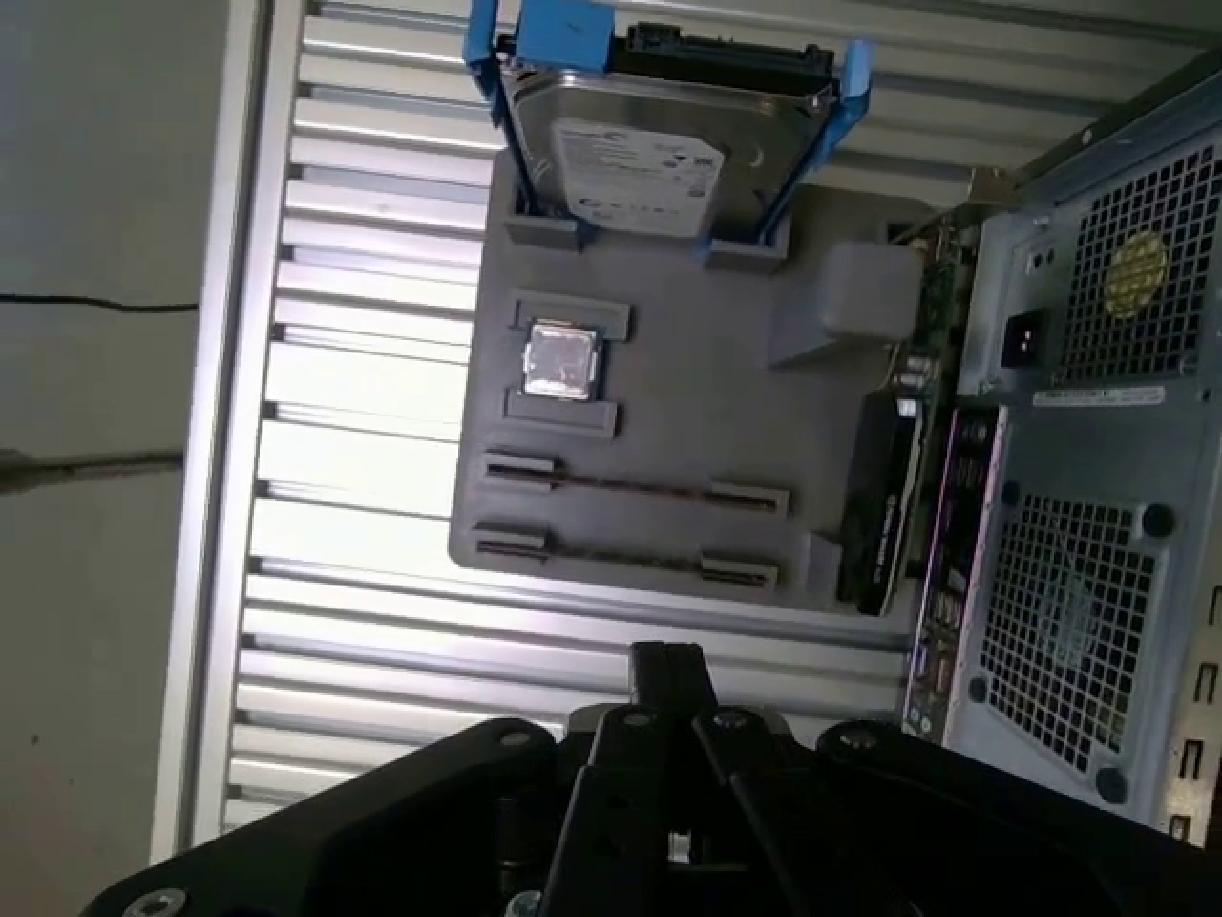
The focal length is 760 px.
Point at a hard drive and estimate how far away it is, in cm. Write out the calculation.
Pixel: (659, 161)
Endpoints: (492, 99), (828, 154)
Size in pixels = sqrt((828 - 492)^2 + (154 - 99)^2) = 340 px
Real size: about 10.8 cm
Depth = focal length * real size / size in pixels = 760 * 10.8 / 340 = 24.1 cm
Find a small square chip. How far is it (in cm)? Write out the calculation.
Pixel: (564, 362)
Endpoints: (555, 399), (567, 323)
Size in pixels = sqrt((567 - 555)^2 + (399 - 323)^2) = 77 px
Real size: about 3.6 cm
Depth = focal length * real size / size in pixels = 760 * 3.6 / 77 = 35.5 cm
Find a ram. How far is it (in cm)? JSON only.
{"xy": [631, 488], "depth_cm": 36.4}
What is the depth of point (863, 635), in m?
0.380
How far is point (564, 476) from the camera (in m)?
0.358
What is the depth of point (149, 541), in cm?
119.8
